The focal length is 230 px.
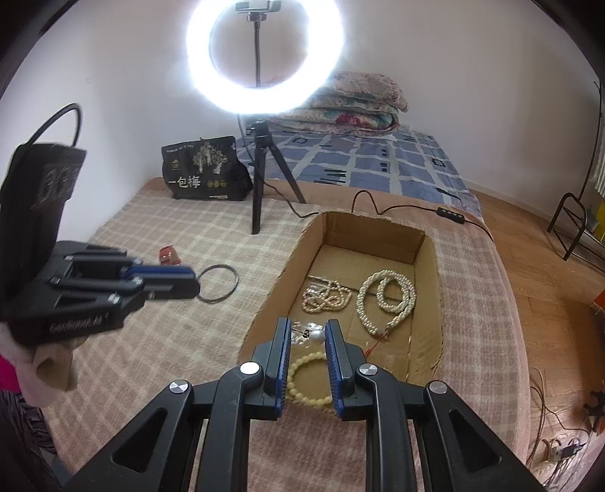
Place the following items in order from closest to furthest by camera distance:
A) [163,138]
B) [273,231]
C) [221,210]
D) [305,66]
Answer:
1. [305,66]
2. [273,231]
3. [221,210]
4. [163,138]

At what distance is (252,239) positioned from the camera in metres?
0.40

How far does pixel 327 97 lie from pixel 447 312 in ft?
3.31

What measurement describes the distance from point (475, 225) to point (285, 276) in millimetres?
453

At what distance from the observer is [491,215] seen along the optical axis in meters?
1.06

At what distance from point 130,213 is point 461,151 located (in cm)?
177.1

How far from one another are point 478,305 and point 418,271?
11.3 cm

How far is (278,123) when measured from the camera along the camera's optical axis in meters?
0.99

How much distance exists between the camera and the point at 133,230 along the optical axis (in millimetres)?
446

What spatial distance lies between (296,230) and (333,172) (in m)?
0.32

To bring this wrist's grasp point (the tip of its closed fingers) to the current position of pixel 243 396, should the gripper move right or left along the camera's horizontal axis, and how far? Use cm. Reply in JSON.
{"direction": "left", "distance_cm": 2.1}

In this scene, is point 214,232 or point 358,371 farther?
point 214,232

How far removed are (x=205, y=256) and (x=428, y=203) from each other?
1.619 ft

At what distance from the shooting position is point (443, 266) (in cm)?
33.7

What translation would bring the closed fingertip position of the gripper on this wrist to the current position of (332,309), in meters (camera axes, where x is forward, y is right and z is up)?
(0.156, 0.034, -0.021)

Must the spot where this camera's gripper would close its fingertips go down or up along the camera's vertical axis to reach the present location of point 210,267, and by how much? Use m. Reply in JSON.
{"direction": "up", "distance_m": 0.030}

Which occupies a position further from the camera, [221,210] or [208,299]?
[221,210]

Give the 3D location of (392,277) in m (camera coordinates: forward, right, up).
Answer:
(0.305, 0.121, -0.019)

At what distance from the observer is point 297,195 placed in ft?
1.53

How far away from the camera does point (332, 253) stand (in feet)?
1.18

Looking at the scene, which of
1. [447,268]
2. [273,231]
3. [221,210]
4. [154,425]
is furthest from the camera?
[221,210]

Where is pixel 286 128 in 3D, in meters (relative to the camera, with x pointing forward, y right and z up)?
(1.005, -0.088, 0.659)

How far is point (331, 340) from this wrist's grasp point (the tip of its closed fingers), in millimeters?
30

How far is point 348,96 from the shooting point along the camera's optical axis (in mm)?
818

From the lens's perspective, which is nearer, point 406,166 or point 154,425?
point 154,425

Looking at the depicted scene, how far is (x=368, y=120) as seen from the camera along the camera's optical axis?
2.901 feet

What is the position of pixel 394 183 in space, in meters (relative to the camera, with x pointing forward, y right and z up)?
(0.587, 0.249, 0.220)
